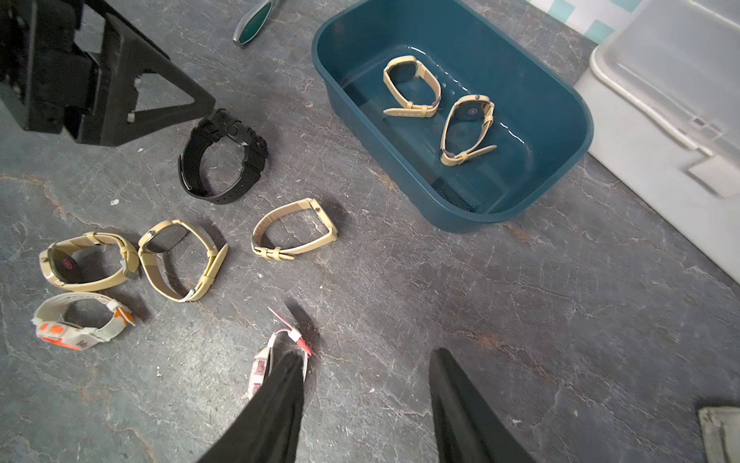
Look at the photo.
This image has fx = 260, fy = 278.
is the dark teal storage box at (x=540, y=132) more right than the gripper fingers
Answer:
Yes
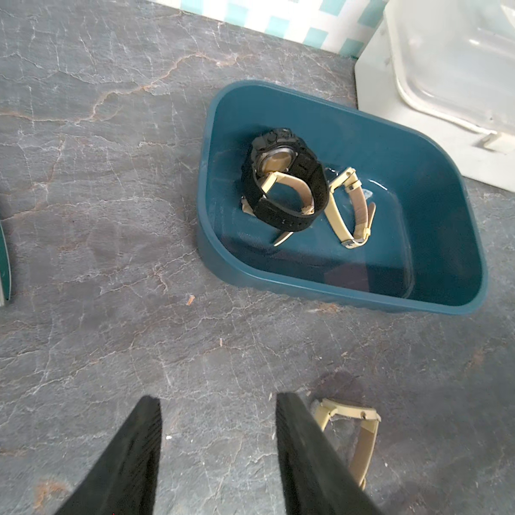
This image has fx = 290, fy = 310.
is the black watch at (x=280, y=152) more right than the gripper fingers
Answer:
Yes
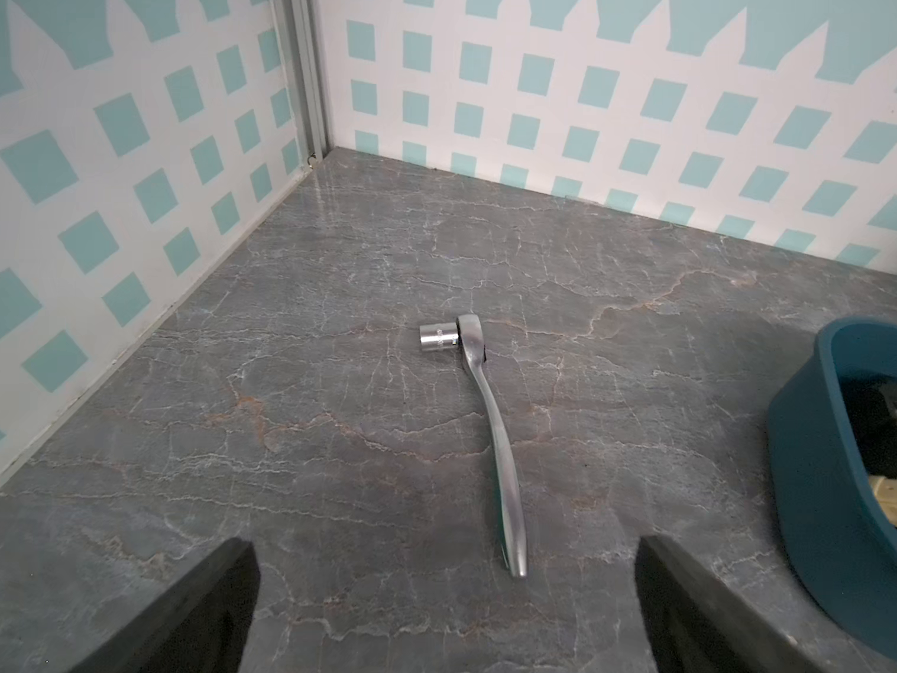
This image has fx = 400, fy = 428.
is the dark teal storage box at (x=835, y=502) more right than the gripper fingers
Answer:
Yes
